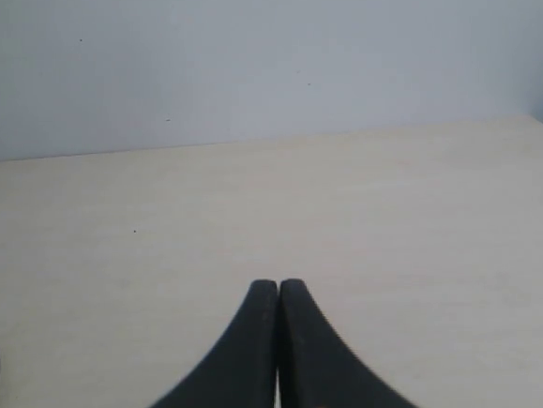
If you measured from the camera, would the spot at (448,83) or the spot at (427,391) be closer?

The spot at (427,391).

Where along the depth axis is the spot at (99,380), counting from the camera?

34.1 cm.

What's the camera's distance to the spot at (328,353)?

8.2 cm.

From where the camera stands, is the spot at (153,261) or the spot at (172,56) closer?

The spot at (153,261).

